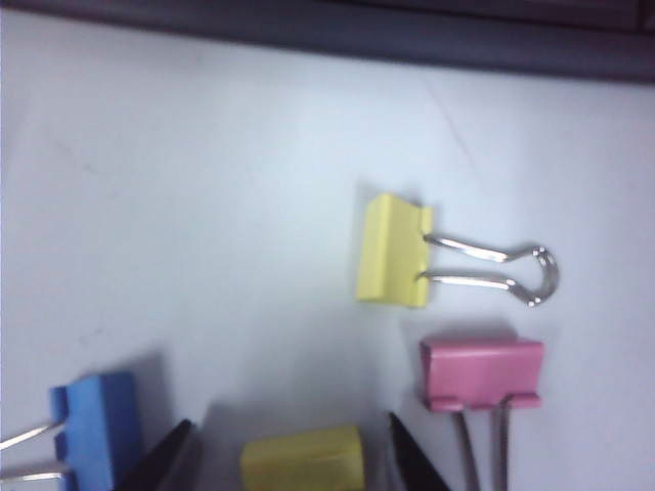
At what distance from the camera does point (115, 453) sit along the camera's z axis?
92mm

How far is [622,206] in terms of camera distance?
11.3cm

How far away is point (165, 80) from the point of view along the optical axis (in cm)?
11.5

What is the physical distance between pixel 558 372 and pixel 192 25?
0.391 feet

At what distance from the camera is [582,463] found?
10.2cm

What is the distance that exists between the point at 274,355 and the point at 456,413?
0.138 ft

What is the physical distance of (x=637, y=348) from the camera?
0.351ft

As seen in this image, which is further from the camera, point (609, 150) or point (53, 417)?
point (609, 150)

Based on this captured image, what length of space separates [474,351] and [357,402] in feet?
0.09

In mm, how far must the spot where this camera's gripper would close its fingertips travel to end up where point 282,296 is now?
29

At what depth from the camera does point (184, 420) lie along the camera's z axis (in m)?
0.09

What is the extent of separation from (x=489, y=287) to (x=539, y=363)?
19 millimetres

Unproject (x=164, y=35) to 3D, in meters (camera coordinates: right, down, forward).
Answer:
(-0.043, -0.053, 0.117)

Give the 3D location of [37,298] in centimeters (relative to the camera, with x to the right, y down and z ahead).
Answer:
(-6.6, 1.1, 10.3)

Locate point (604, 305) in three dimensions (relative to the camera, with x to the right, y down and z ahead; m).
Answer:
(0.062, 0.014, 0.109)

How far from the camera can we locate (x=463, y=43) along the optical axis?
11.2 centimetres

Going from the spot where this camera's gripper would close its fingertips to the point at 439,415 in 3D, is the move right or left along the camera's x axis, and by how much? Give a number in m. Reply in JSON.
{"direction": "right", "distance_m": 0.032}

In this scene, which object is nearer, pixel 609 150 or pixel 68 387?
pixel 68 387

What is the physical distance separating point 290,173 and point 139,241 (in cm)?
3.8

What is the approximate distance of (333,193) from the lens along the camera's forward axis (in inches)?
4.37

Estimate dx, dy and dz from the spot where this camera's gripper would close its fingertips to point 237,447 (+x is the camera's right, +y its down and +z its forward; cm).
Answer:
(-1.2, 0.5, 0.4)

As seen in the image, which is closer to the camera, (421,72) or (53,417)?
(53,417)

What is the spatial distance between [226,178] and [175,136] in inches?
0.64

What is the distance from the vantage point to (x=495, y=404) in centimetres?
10.0
